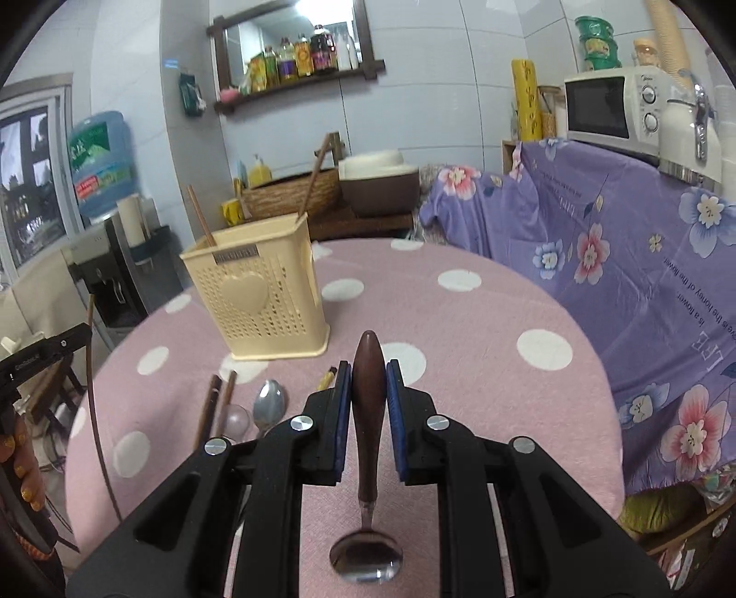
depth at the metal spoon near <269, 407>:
25 cm
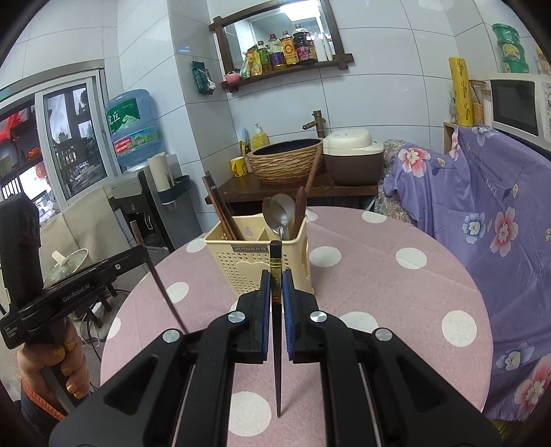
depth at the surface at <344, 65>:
84 cm
